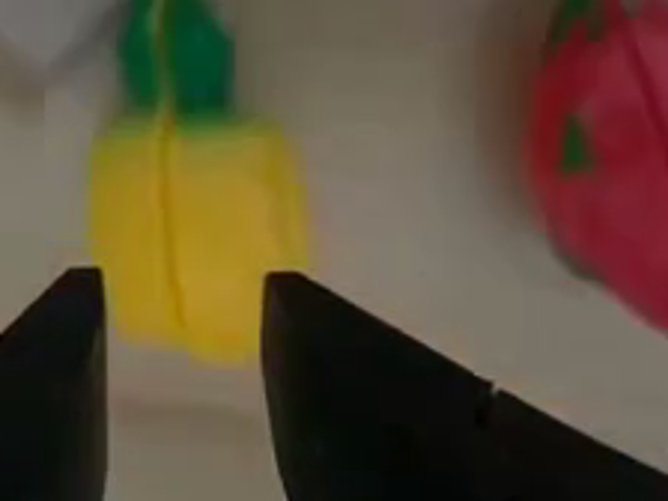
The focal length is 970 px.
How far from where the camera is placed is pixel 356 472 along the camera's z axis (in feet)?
0.268

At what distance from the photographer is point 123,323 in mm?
200

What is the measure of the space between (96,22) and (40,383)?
5.79 inches

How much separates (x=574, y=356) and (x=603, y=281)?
42 mm

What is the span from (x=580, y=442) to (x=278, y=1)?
15.6 centimetres

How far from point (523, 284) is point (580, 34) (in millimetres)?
65

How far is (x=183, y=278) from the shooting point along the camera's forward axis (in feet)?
0.618

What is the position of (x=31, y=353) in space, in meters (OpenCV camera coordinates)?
(-0.026, 0.009, 0.080)

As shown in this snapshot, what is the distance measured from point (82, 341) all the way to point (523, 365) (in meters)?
0.176

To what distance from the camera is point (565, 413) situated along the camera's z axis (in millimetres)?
252

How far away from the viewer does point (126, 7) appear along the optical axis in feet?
0.670

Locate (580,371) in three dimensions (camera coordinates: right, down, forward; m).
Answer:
(0.055, 0.027, 0.249)

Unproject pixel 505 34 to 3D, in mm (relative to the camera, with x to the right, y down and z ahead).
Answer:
(36, -47, 219)

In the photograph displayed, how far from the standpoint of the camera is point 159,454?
0.247 m

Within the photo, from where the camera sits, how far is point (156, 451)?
0.247 metres

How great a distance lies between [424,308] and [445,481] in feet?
0.568

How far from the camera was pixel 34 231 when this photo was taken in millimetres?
224

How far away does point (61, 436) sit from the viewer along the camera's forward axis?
0.225 feet
